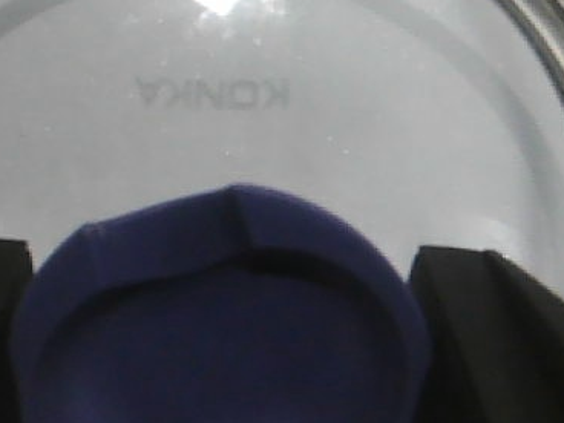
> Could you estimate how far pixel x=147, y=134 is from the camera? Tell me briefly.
The range from the camera to pixel x=147, y=134 is 0.163 metres.
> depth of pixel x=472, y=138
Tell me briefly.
The estimated depth of pixel x=472, y=138 from the camera is 0.168 metres.
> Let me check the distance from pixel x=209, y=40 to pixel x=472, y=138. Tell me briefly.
A string stretched from pixel x=209, y=40 to pixel x=472, y=138 would measure 0.061 metres.
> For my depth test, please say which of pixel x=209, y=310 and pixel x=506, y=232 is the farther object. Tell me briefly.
Comparing how far pixel x=209, y=310 and pixel x=506, y=232 are from the camera, the farther is pixel x=506, y=232.
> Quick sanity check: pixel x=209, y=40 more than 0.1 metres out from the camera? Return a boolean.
true
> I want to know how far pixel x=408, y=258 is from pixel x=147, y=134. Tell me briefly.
The estimated distance from pixel x=147, y=134 to pixel x=408, y=258 is 0.064 metres.
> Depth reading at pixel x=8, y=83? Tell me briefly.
The z-distance from the camera to pixel x=8, y=83 is 0.159 metres.
